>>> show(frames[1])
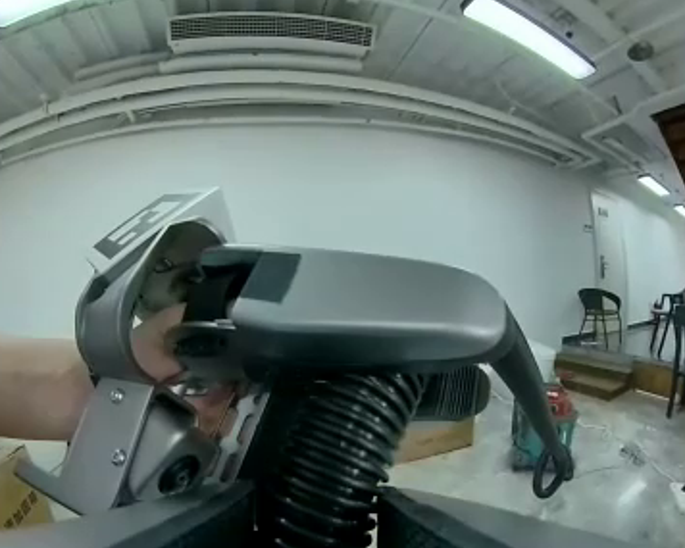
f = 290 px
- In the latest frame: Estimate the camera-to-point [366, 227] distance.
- Approximately 2.51 m.
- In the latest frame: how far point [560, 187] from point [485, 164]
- That's roughly 1.34 m.
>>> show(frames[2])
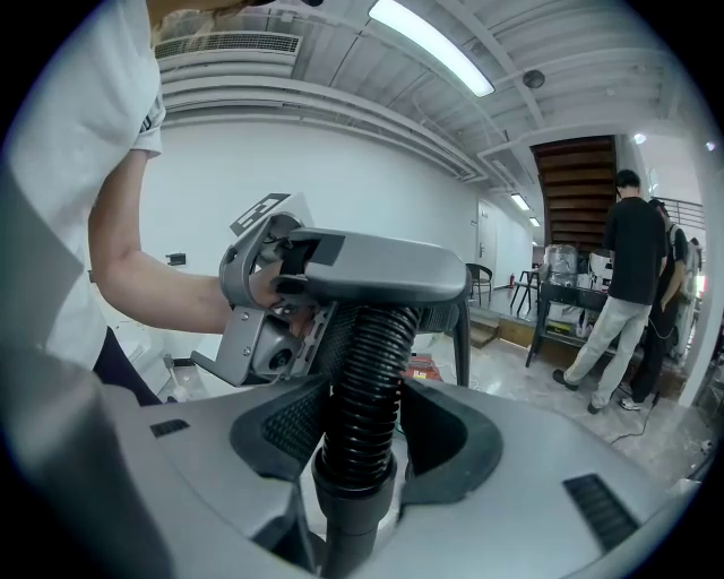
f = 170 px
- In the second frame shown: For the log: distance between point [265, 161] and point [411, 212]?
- They're about 1.86 m apart.
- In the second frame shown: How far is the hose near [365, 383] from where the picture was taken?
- Approximately 0.08 m.
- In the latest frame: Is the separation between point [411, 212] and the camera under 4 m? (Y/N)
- Y
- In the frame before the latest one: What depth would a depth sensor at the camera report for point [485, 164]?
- I'd estimate 3.02 m.
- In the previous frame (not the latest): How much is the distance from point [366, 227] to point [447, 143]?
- roughly 1.34 m
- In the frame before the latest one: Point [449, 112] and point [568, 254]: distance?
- Straight line: 2.34 m.
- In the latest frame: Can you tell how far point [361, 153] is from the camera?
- 1.74 m.
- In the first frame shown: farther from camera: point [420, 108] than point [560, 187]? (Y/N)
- N
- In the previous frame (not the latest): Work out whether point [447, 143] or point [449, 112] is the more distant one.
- Point [447, 143].
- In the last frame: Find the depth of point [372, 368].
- I'd say 0.09 m.
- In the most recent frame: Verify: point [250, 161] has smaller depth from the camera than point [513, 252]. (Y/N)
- Y
